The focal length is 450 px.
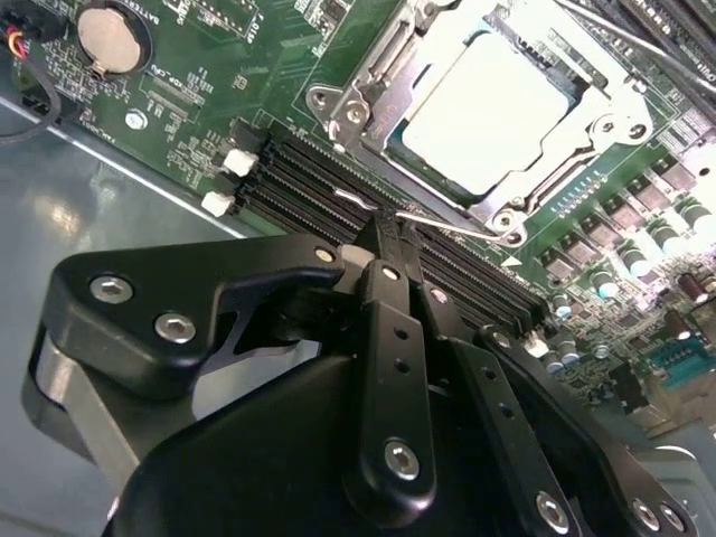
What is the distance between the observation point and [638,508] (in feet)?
0.252

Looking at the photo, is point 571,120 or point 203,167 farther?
point 203,167

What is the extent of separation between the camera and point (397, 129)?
15.2cm

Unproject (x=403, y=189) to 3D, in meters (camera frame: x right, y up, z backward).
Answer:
(0.018, 0.029, -0.170)

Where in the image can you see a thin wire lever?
(458, 227)

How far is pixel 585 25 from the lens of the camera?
13.2cm

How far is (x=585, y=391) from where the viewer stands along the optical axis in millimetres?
236

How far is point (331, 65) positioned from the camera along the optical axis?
5.76 inches

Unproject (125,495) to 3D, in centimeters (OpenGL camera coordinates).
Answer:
(-2.7, -2.7, -5.2)

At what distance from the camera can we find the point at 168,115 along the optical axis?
0.162 metres

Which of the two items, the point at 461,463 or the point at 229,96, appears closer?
the point at 461,463

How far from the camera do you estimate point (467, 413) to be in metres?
0.084

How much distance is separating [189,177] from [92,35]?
0.056 meters

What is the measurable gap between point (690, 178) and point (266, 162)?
147mm

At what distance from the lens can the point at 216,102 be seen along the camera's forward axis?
15.8 centimetres

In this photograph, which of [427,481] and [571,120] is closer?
[427,481]

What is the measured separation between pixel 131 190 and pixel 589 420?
6.52 inches
